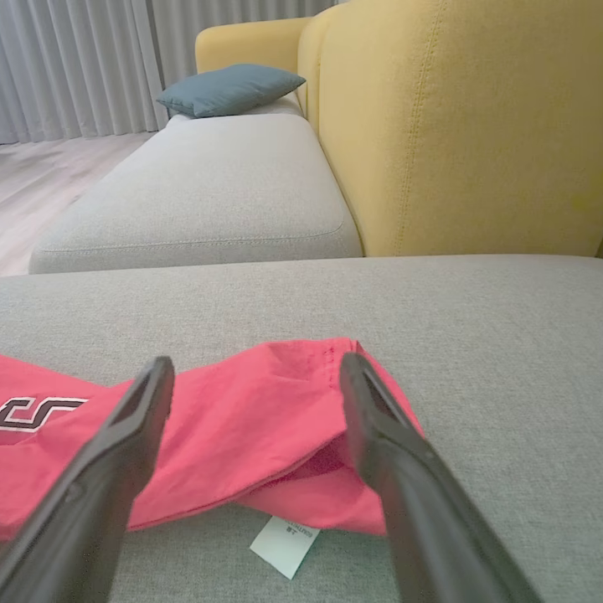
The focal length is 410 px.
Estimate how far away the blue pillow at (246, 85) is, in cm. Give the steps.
True size ≈ 52.5 cm
Edges: (168, 107), (294, 73)
Apparent size = √((294 - 168)² + (107 - 73)²) = 131 px
Distance from the camera = focal length · true size / apparent size = 410 · 52.5 / 131 = 164.3 cm
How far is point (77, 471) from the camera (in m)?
0.074
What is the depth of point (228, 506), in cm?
22.4
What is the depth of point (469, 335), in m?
0.325
